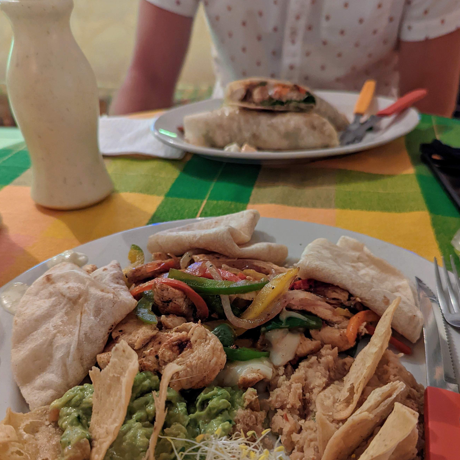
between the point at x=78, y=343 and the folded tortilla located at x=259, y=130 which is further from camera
the folded tortilla located at x=259, y=130
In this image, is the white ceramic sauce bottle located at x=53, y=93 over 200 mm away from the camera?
yep
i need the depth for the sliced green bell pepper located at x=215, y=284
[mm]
384 mm
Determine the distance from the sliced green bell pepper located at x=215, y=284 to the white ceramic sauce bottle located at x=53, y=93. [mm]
218 mm
